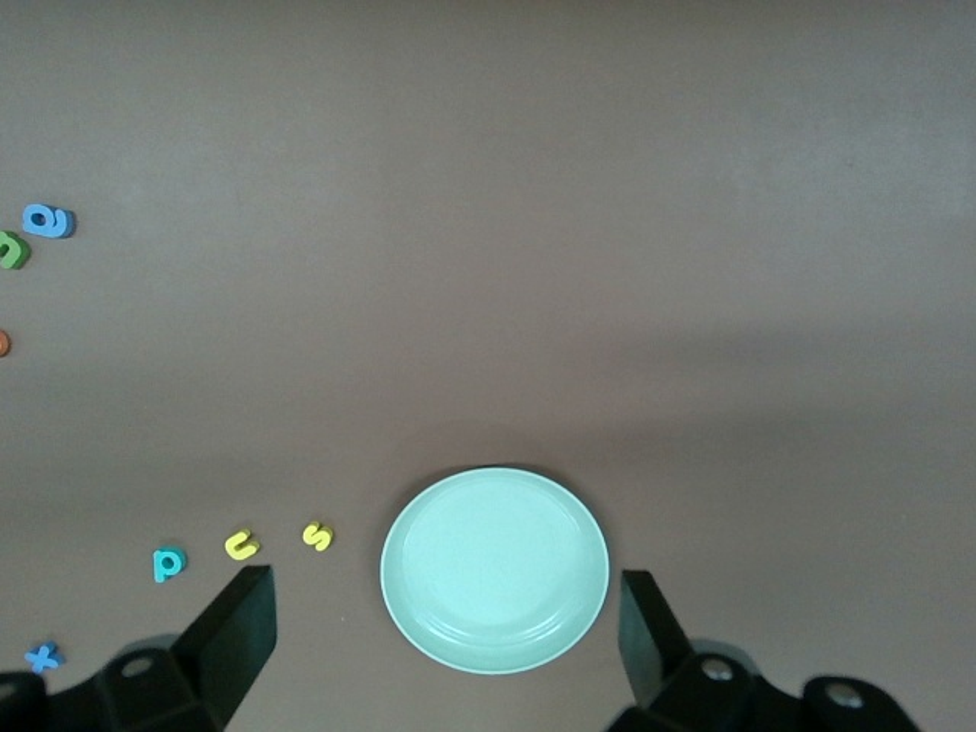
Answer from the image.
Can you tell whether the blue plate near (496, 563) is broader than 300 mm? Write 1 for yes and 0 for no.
0
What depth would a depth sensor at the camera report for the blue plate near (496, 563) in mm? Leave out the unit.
528
